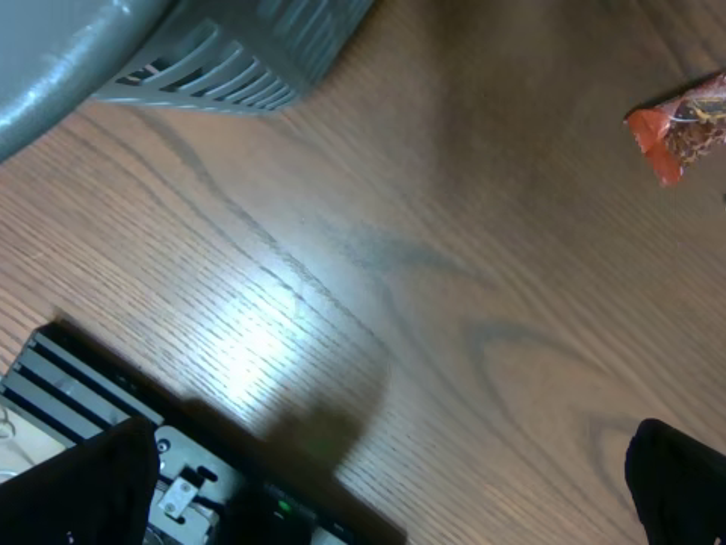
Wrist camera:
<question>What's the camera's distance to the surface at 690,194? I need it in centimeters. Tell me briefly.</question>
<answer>Looking through the camera, the surface at 690,194 is about 31.3 centimeters away.</answer>
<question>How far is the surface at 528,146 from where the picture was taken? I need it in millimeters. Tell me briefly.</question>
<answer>Along the camera's viewing axis, the surface at 528,146 is 315 millimeters out.</answer>
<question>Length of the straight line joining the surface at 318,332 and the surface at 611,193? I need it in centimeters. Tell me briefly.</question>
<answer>The real-world distance between the surface at 318,332 and the surface at 611,193 is approximately 21.9 centimeters.</answer>
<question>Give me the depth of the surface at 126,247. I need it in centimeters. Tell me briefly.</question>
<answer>The surface at 126,247 sits 34.4 centimeters from the camera.</answer>
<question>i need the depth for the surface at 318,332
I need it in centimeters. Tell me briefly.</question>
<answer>The depth of the surface at 318,332 is 34.5 centimeters.</answer>
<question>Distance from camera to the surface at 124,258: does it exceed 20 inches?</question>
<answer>No</answer>
